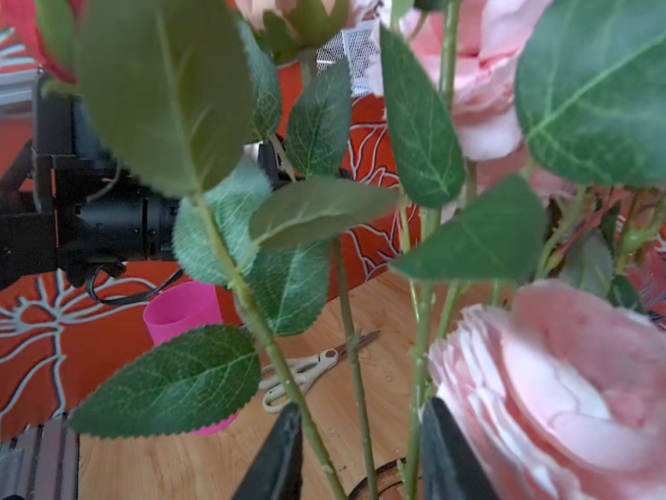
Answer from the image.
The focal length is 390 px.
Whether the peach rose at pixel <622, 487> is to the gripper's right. yep
